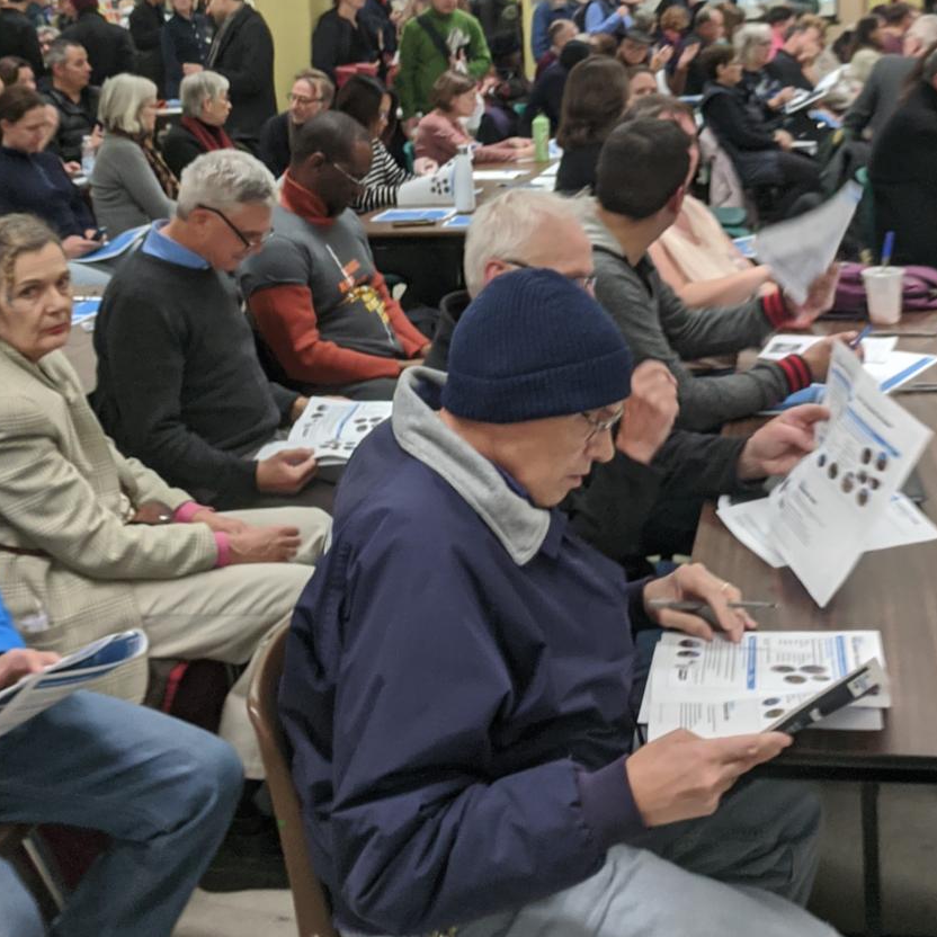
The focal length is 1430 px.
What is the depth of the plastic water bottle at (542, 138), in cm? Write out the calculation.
Edge pixels: (540, 115), (543, 163)
Physical span ≈ 23.1 cm
Apparent span = √((543 - 540)² + (163 - 115)²) = 48 px
Depth = focal length · physical span / apparent span = 1430 · 23.1 / 48 = 688.2 cm
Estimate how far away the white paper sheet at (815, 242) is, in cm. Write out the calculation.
Edge pixels: (854, 179), (778, 285)
Physical span ≈ 26.6 cm
Apparent span = √((854 - 778)² + (285 - 179)²) = 130 px
Depth = focal length · physical span / apparent span = 1430 · 26.6 / 130 = 292.6 cm
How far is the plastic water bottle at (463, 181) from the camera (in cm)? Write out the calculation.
Edge pixels: (459, 152), (466, 214)
Physical span ≈ 23.6 cm
Apparent span = √((466 - 459)² + (214 - 152)²) = 62 px
Depth = focal length · physical span / apparent span = 1430 · 23.6 / 62 = 544.3 cm
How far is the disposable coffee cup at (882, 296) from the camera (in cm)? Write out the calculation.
Edge pixels: (882, 265), (882, 326)
Physical span ≈ 14.2 cm
Apparent span = 326 - 265 = 61 px
Depth = focal length · physical span / apparent span = 1430 · 14.2 / 61 = 332.9 cm
